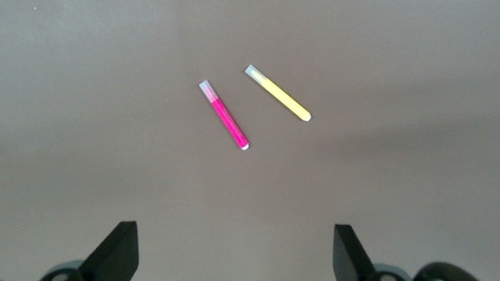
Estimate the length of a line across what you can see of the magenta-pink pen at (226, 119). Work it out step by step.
Real size ~ 13.2 cm
Opposite edges: (202, 82), (247, 149)
Size in pixels = sqrt((247 - 202)**2 + (149 - 82)**2) = 81 px
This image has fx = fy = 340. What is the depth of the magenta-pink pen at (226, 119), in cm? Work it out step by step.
Depth = focal length * real size / size in pixels = 340 * 13.2 / 81 = 55.4 cm
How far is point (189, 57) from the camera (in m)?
0.533
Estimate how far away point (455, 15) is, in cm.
51.9
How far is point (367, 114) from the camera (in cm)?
55.4
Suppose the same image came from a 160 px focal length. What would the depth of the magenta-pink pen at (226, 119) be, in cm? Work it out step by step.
Depth = focal length * real size / size in pixels = 160 * 13.2 / 81 = 26.1 cm
